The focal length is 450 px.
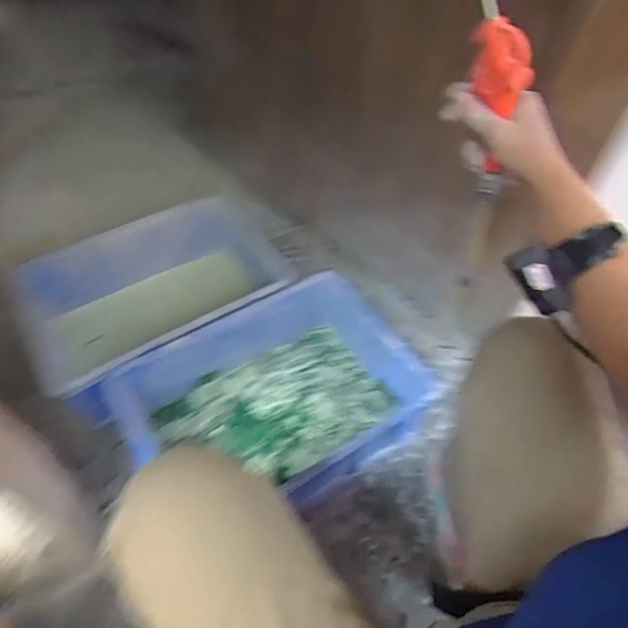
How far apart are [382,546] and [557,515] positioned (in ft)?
1.224

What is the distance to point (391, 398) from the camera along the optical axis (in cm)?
90.5

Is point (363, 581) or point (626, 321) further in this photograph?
point (363, 581)

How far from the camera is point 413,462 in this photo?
854 millimetres

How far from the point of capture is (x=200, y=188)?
165.3cm

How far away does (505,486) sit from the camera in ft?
1.625

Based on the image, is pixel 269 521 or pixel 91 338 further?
pixel 91 338

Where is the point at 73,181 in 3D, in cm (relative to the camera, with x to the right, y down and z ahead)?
(-89.8, -49.4, 169.9)

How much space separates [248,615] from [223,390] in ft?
1.913

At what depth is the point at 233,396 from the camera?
929 millimetres

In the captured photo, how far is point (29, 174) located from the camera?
5.408 feet

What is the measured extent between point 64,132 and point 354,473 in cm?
151.7

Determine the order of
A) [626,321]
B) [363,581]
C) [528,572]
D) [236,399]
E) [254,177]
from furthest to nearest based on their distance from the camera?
[254,177] > [236,399] > [363,581] > [528,572] > [626,321]

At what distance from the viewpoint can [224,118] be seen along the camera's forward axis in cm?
140.4

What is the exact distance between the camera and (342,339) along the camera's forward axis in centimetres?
100.0

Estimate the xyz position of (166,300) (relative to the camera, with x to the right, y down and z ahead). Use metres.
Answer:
(-0.336, -0.031, 1.030)

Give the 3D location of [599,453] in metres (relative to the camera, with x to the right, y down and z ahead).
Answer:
(0.289, 0.142, 0.454)

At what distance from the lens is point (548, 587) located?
0.265m

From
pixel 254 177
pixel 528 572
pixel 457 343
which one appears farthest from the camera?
pixel 254 177

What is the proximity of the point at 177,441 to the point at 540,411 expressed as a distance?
2.055ft

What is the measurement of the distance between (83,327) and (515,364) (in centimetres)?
94.1

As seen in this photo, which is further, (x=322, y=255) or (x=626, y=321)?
(x=322, y=255)

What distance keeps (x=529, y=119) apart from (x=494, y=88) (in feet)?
0.160
